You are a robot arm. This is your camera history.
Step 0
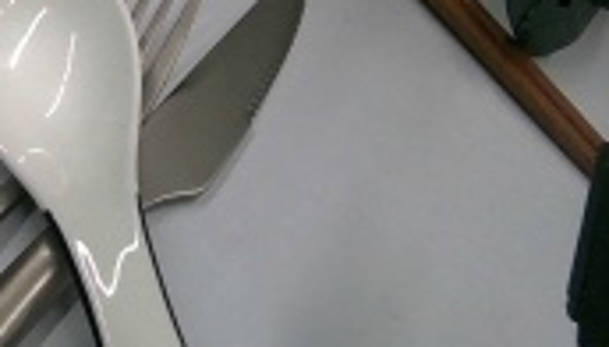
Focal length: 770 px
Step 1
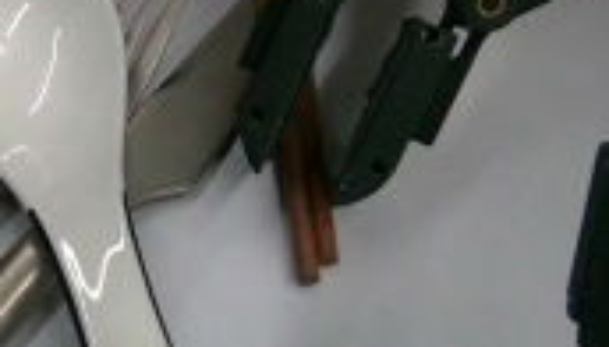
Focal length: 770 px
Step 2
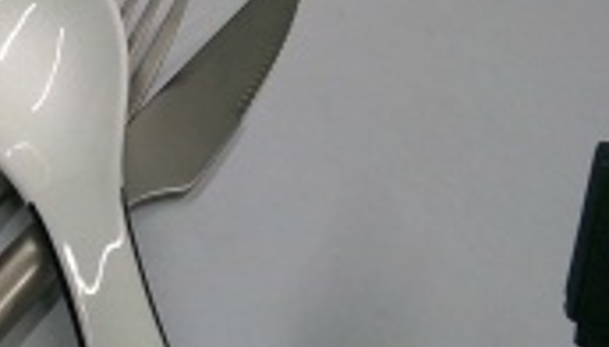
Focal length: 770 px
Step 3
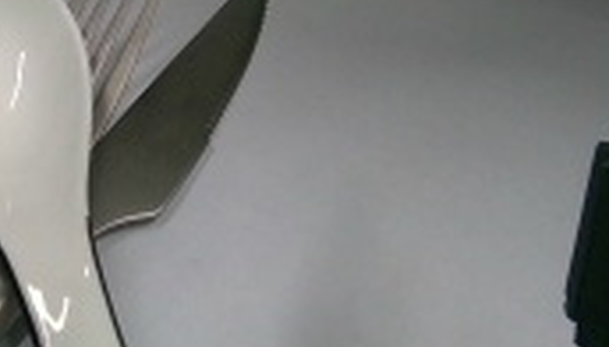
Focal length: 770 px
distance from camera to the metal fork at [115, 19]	19.5cm
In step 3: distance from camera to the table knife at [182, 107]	18.1cm
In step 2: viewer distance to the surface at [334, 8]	21.8cm
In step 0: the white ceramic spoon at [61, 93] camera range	15.6cm
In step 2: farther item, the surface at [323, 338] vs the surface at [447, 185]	the surface at [447, 185]
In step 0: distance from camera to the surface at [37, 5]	16.5cm
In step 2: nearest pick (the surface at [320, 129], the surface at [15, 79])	the surface at [15, 79]
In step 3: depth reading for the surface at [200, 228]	16.2cm
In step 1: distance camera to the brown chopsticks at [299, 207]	16.5cm
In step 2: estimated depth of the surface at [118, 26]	16.9cm
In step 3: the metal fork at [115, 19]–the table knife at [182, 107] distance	3.5cm
